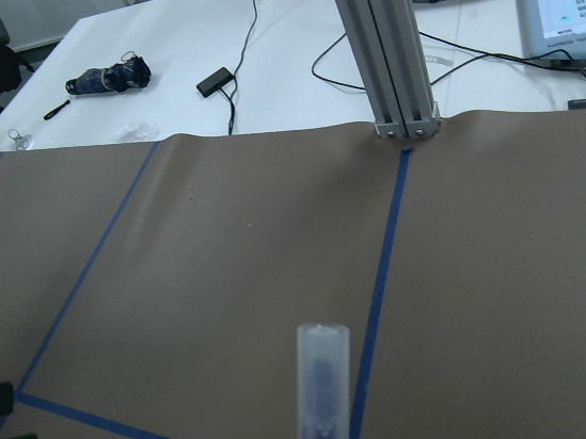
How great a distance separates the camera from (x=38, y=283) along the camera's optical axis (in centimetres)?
62.9

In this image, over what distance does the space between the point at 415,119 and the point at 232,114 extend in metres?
0.401

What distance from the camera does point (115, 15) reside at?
4.110ft

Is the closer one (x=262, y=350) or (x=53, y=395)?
(x=262, y=350)

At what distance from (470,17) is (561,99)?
22.7 centimetres

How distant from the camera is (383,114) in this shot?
1.761ft

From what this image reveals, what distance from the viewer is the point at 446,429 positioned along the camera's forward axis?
374mm

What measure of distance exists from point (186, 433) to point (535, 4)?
27.63 inches

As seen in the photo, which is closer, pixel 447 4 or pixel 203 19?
pixel 447 4

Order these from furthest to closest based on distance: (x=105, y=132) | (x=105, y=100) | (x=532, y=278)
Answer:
(x=105, y=100) → (x=105, y=132) → (x=532, y=278)

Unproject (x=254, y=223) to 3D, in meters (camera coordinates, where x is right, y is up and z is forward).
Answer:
(-0.043, -0.004, 0.553)

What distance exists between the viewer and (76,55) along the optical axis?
3.946 feet

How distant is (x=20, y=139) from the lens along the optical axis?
1.067 metres

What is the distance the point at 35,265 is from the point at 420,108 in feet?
1.730

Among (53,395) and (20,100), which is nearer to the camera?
(53,395)

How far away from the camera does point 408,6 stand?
448mm

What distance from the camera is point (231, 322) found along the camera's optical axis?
1.618ft

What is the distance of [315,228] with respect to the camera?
519 mm

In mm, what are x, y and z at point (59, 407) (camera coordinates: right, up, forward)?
(-244, -197, 512)

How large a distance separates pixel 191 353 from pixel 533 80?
0.548 metres

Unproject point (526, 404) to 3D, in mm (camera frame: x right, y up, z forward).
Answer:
(170, -134, 364)

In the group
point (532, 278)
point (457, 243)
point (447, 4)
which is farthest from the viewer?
point (447, 4)

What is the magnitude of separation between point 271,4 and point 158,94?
29.7cm
